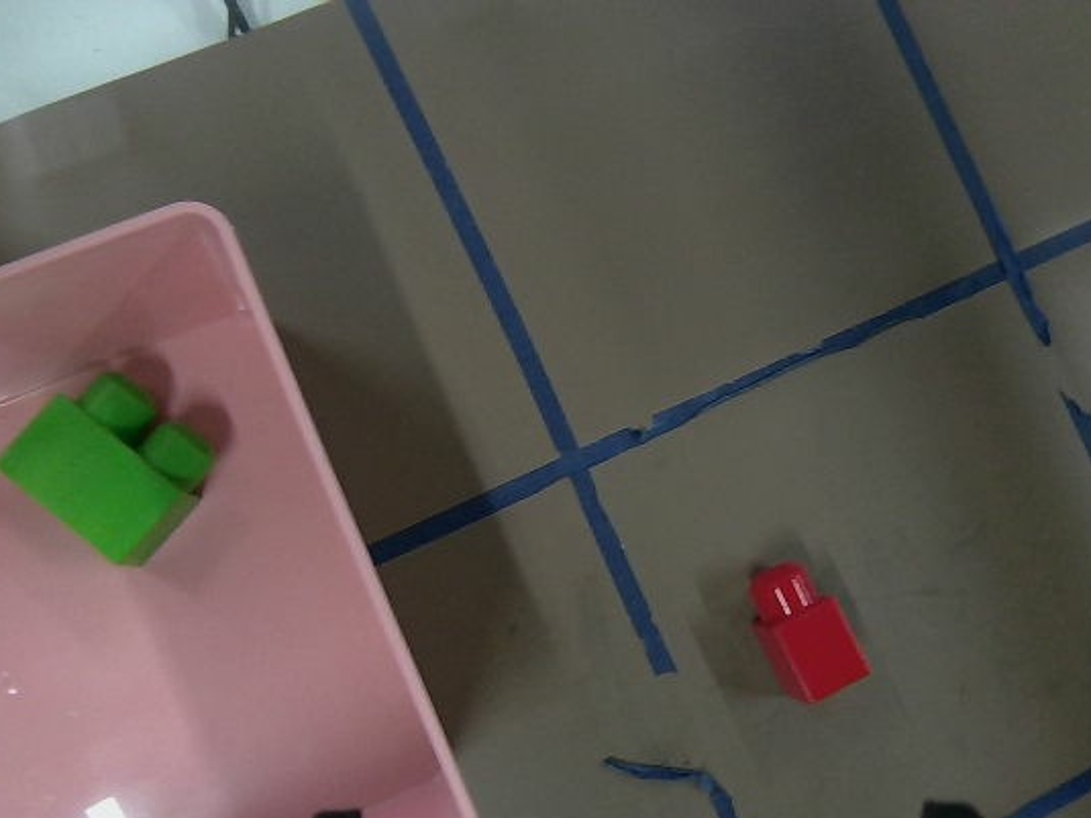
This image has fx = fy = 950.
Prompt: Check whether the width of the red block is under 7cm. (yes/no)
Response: yes

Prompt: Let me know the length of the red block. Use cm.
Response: approx. 5.9cm

